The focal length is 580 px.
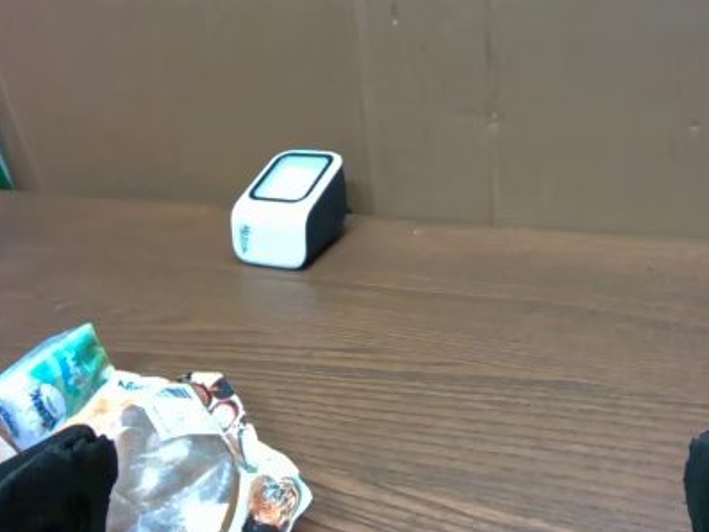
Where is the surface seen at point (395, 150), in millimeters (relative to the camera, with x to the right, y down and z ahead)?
(49, -133, 663)

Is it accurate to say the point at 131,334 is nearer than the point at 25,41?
Yes

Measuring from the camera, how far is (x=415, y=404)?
0.391 m

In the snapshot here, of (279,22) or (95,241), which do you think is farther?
(95,241)

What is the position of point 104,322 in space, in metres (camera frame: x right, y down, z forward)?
(-0.222, 0.050, 0.545)

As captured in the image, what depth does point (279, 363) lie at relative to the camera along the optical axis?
45.5 cm

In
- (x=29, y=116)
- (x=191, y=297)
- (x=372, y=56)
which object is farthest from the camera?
(x=29, y=116)

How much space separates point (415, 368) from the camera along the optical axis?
0.426m

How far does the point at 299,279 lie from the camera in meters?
0.576

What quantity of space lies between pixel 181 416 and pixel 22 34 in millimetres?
779

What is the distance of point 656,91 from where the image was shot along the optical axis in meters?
0.513

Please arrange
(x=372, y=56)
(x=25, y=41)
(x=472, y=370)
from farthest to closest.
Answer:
(x=25, y=41) → (x=372, y=56) → (x=472, y=370)

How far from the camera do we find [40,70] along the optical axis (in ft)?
2.879

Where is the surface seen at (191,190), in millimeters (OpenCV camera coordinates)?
(-226, -107, 837)

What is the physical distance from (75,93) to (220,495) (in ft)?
2.448

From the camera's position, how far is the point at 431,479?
33.3 cm

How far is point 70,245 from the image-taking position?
2.399ft

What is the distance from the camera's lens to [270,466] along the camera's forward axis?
31.4cm

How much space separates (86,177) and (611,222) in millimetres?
770

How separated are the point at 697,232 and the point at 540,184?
164mm

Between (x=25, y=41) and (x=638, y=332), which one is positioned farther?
(x=25, y=41)

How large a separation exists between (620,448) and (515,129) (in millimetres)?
359

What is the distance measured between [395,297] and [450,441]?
0.188m
